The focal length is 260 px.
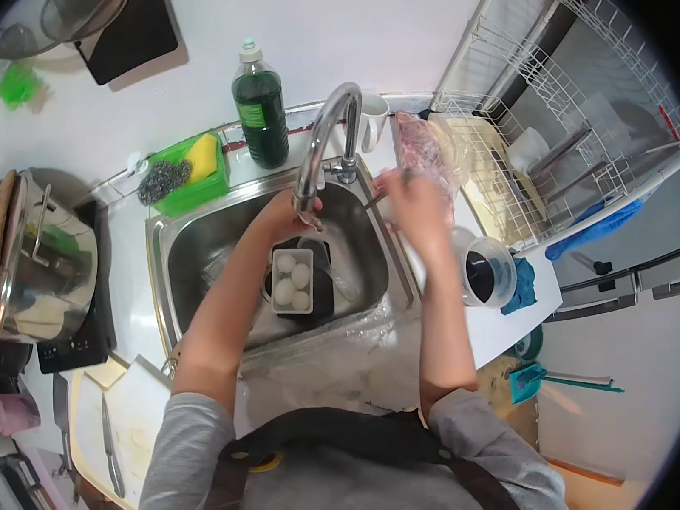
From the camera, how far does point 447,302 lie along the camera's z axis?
0.872ft

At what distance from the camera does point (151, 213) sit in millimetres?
436

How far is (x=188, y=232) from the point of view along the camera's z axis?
483 mm

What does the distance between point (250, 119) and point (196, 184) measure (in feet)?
0.485

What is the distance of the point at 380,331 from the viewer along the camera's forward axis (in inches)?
16.76

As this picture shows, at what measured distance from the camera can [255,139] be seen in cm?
41.3

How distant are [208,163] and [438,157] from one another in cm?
43.1

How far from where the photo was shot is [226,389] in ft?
0.796

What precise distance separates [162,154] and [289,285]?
0.388 metres

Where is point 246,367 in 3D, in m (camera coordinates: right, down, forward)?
(-0.152, 0.185, 0.382)

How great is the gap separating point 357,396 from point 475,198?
1.530 ft

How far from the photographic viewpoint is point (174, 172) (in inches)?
14.00

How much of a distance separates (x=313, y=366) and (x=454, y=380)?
8.88 inches

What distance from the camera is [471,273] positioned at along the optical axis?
498 millimetres

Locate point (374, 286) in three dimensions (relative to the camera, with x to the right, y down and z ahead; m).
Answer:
(0.083, 0.074, 0.615)

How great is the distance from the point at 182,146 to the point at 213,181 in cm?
11.7

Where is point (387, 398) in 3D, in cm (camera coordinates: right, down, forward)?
(8.7, 24.5, 39.5)

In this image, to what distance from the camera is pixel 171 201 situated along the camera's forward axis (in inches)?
15.46

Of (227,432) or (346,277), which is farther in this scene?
(346,277)
